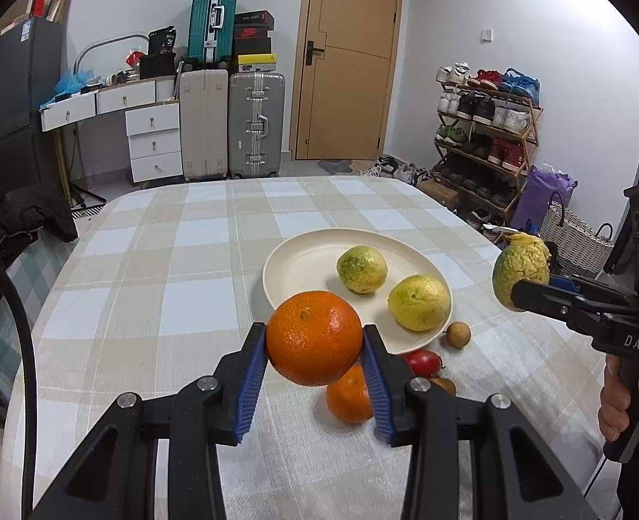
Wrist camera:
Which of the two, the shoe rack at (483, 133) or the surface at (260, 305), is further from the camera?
The shoe rack at (483, 133).

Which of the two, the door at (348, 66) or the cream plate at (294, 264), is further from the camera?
The door.

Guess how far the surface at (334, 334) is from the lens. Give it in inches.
Approx. 4.5 in.

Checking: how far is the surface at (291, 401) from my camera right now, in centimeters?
Approx. 21.9 cm.

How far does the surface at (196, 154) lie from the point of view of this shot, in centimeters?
Approx. 145.4 cm.

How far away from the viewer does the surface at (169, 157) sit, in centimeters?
Approx. 143.7 cm.

